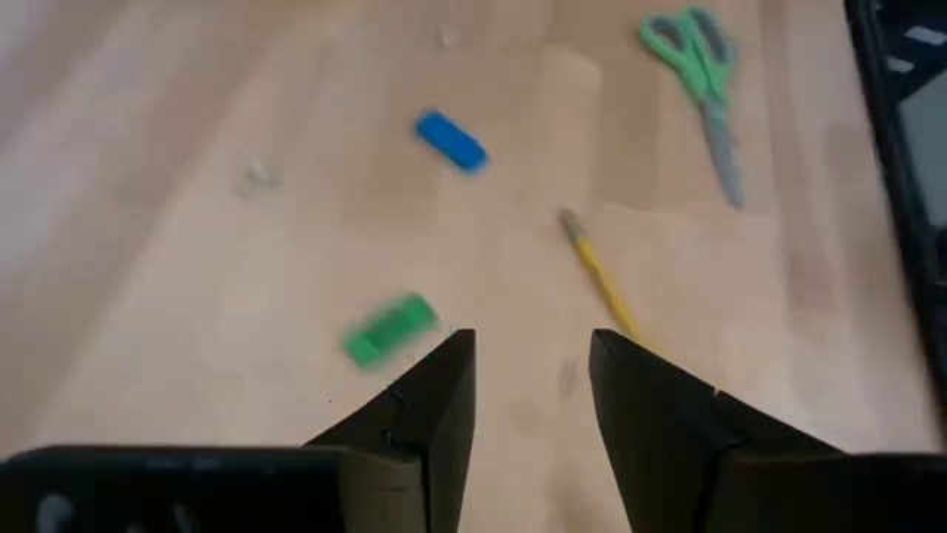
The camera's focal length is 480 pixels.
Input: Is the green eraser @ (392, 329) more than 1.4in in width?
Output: no
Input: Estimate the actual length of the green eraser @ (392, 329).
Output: 2.0in
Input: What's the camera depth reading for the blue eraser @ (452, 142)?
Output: 12.3in
